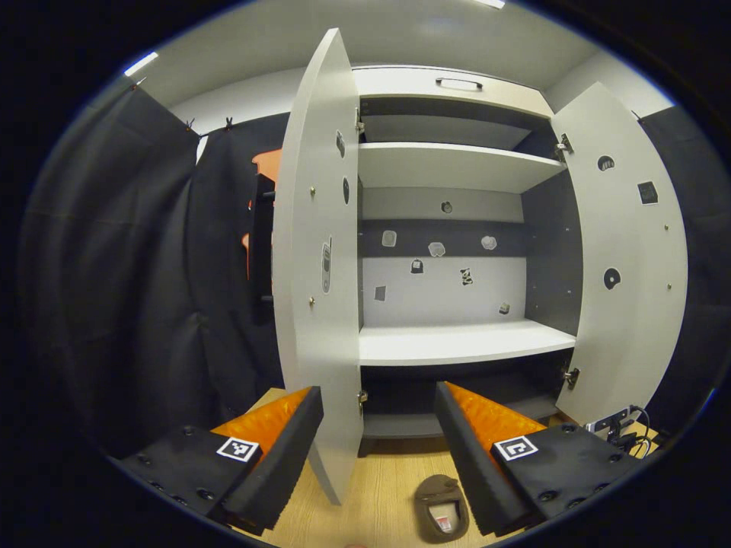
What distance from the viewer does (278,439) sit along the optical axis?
8.0 centimetres

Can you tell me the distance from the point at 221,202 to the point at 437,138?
0.920 metres

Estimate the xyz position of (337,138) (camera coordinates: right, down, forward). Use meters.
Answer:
(-0.038, -0.198, 0.267)

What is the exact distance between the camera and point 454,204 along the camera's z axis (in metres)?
0.675

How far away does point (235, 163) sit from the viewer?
0.928 meters

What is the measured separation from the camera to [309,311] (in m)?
0.187

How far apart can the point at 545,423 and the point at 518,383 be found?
0.552ft

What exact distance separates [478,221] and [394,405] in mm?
631

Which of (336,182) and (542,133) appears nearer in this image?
(336,182)

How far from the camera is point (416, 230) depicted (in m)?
0.692

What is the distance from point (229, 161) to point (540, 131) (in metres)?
1.256

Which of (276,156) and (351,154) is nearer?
(351,154)

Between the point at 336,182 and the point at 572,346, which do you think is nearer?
the point at 336,182

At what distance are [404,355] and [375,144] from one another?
1.594 feet

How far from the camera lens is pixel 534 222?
578mm

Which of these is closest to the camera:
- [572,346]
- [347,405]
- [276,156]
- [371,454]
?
[347,405]

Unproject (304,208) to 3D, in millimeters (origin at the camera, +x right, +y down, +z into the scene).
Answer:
(-47, -57, 176)

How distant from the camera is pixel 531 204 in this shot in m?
0.582

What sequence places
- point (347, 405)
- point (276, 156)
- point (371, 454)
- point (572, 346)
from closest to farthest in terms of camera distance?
point (347, 405)
point (572, 346)
point (371, 454)
point (276, 156)

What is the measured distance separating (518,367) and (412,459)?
1.488 ft

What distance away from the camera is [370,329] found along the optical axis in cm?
65.1

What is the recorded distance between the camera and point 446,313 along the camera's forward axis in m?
0.688

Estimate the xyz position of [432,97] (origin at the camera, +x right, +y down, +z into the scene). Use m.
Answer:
(0.148, -0.472, 0.411)
